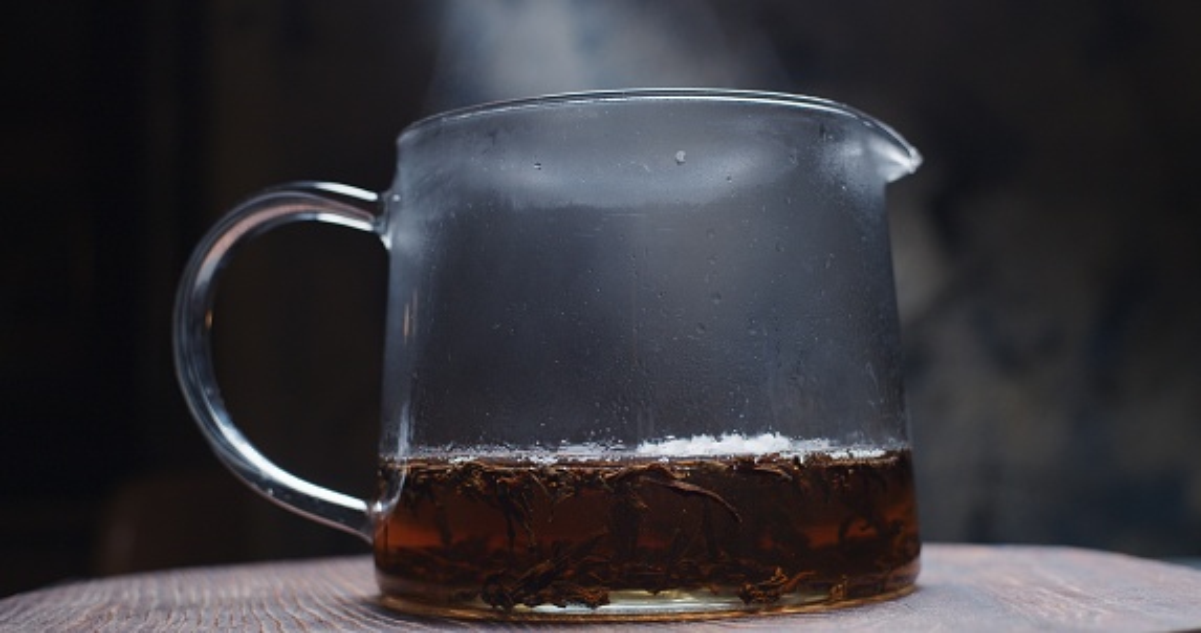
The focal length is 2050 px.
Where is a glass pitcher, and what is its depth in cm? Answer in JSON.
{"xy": [621, 361], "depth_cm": 37.8}
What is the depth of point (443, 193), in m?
0.41
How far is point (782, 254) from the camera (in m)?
0.39
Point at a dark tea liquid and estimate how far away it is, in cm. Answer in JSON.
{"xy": [648, 531], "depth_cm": 36.9}
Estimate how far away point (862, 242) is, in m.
0.41
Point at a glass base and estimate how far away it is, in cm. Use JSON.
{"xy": [644, 604], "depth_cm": 37.1}
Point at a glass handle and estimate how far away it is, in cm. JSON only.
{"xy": [200, 338], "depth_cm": 43.5}
